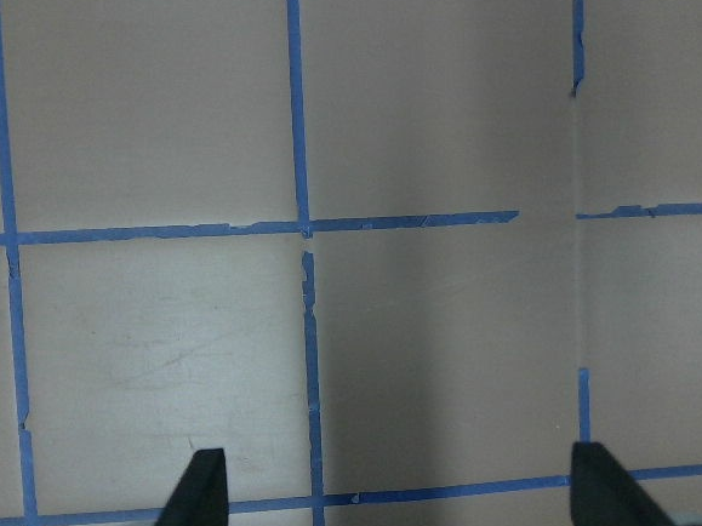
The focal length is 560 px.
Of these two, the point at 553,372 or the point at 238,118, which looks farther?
the point at 553,372

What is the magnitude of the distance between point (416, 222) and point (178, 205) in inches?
7.91

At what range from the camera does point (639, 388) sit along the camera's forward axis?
50.8cm

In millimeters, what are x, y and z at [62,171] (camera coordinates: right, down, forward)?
(-237, -75, 460)

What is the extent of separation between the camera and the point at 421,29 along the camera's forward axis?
0.474m

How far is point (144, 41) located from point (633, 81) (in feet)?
1.373

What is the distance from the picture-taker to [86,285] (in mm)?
467

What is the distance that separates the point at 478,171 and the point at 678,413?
288 mm

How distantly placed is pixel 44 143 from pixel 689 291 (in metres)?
0.571

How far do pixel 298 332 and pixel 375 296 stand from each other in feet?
0.238

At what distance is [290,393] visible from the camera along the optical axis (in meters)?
0.485

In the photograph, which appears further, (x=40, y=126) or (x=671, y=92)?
(x=671, y=92)

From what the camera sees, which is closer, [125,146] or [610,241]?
[125,146]

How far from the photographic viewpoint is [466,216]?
0.487 metres

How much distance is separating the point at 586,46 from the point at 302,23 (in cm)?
24.6

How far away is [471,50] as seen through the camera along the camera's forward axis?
47.8 cm

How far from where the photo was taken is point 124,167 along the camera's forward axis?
46.3 centimetres

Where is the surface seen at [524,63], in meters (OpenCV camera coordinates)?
(0.149, -0.172, 0.482)

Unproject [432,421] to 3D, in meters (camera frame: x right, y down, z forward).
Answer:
(0.071, 0.139, 0.495)

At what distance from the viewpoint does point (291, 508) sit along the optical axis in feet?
1.613

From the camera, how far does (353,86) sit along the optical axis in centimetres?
47.3
